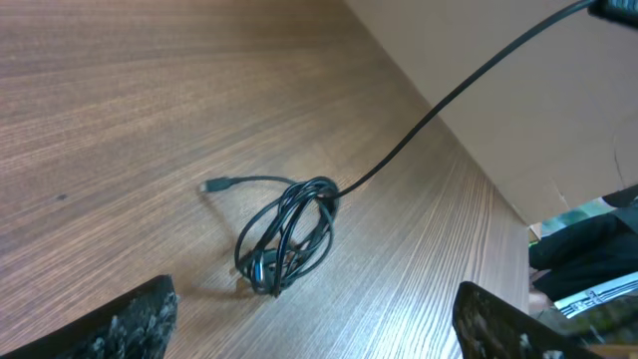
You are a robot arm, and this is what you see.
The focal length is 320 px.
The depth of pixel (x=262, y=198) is 36 cm.
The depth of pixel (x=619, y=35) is 60 cm.
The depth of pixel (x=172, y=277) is 27 cm.
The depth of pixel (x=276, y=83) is 48 cm.
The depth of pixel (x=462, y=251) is 57 cm.
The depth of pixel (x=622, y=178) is 69 cm.
